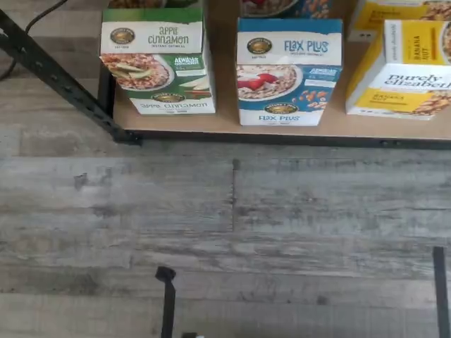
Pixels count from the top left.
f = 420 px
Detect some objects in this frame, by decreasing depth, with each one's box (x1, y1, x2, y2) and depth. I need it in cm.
- yellow and white box: [346, 20, 451, 120]; 51.8 cm
- blue oatmeal box: [236, 18, 342, 126]; 50.9 cm
- green oatmeal box: [100, 0, 216, 115]; 50.7 cm

